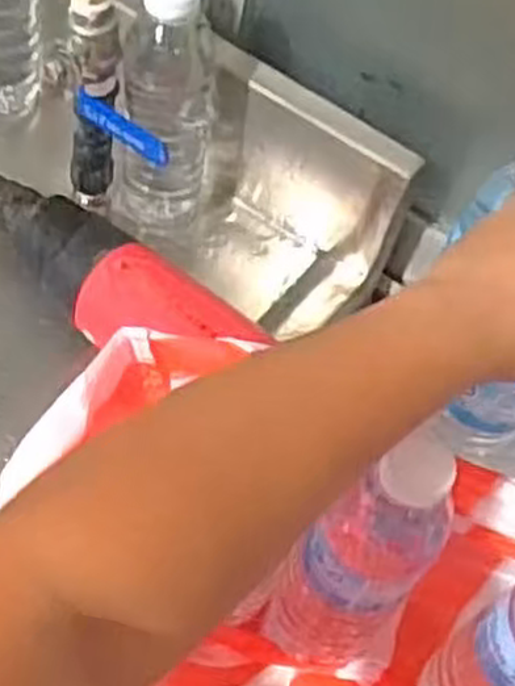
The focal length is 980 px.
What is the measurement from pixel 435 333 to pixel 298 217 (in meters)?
0.33

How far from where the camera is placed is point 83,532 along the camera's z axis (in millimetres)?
261

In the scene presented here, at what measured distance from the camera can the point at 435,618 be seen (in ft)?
1.91

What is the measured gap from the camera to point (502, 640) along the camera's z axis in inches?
18.21

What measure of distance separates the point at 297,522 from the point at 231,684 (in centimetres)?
27.1

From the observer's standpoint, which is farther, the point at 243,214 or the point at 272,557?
the point at 243,214

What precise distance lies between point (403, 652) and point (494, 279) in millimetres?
264

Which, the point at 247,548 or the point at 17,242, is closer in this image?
the point at 247,548

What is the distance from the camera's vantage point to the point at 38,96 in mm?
753

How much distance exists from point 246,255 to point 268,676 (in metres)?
0.29

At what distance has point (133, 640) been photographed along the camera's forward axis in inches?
10.86

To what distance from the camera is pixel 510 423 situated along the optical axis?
0.56m

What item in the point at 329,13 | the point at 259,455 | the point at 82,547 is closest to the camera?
the point at 82,547

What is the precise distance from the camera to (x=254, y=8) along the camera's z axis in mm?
672

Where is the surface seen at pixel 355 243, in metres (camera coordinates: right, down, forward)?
(0.063, -0.064, 0.676)

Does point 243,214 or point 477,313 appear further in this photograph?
point 243,214

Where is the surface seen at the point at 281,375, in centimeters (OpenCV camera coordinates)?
(0.8, 1.1, 32.2)

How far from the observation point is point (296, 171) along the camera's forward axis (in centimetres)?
67.5

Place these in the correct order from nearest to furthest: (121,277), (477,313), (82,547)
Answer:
(82,547), (477,313), (121,277)

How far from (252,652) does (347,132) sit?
12.76 inches

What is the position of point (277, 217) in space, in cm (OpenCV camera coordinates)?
(1.3, -8.7, 71.1)

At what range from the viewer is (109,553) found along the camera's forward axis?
0.27 metres

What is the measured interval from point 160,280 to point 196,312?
3.1 cm
